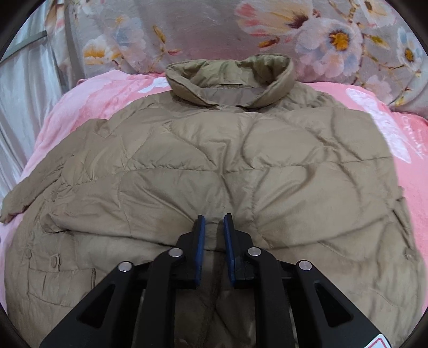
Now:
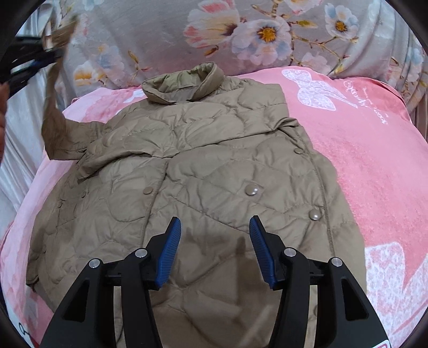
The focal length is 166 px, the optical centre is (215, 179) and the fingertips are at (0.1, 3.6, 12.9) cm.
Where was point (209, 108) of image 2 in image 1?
[293, 136]
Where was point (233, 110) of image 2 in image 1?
[334, 153]
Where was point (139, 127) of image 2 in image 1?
[151, 155]
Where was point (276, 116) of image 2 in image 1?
[392, 186]
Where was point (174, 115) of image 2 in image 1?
[225, 142]
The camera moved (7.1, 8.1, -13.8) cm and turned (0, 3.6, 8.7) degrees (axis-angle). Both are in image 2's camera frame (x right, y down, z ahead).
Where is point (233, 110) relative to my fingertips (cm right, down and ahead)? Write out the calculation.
Same point in image 1: (334, 153)
Lens distortion: too large to triangulate
Depth ~ 27.8 cm
Right of the camera ~ 3.4 cm
Down from the camera ~ -12.4 cm
Offset = (right, down, depth) - fingertips = (3.4, -12.4, 27.8) - (0.1, 3.6, 12.9) = (3.3, -16.0, 14.9) cm
Would closing now pinch that exact spot? no
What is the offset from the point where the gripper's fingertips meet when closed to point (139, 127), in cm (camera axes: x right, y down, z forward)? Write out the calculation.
Same point in image 1: (151, 155)
Lens distortion: too large to triangulate
Depth ~ 28.2 cm
Right of the camera ~ -14.3 cm
Down from the camera ~ -9.9 cm
Offset = (right, down, depth) - fingertips = (-14.3, -9.9, 28.2) - (0.1, 3.6, 12.9) = (-14.4, -13.5, 15.3) cm
Would closing now pinch that exact spot? no
